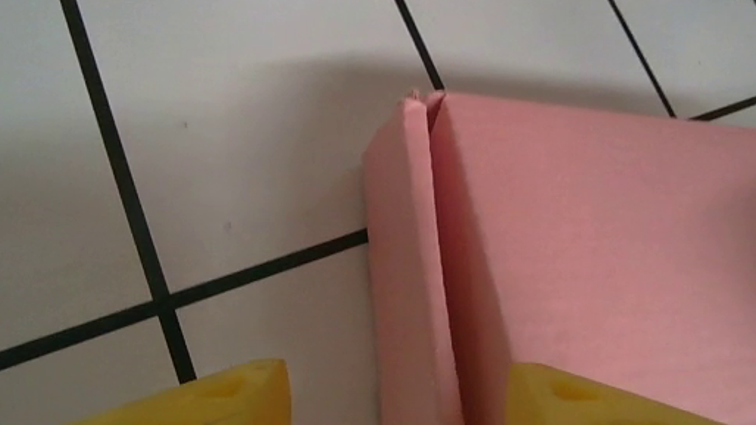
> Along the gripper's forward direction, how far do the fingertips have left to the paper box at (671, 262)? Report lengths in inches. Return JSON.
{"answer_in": 1.7}
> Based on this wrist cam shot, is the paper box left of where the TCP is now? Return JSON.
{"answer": false}
